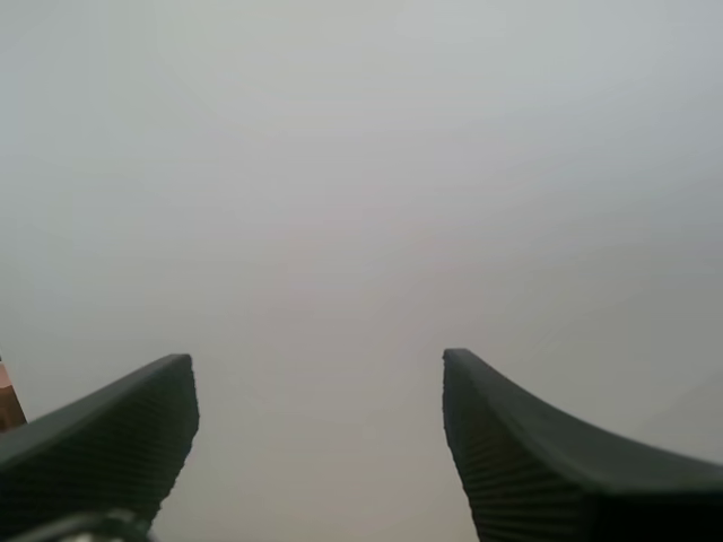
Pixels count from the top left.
closer to camera: point (578, 32) or point (93, 239)? point (578, 32)
Between point (621, 456) and point (367, 419), which is further from where the shot was taken? point (367, 419)
What's the camera's distance to point (476, 289)? In cm, please. 43.2
Point (424, 376) is how far from the camera? In cm, please. 45.8
how far away is point (682, 360) from the camera in this shot
In cm, please. 42.6
Roughly how far is point (367, 419) from point (682, 360) in the actual scene? In cm, please. 32.1
How much distance lies between point (93, 239) and point (476, 289), point to point? In cm, please. 40.4
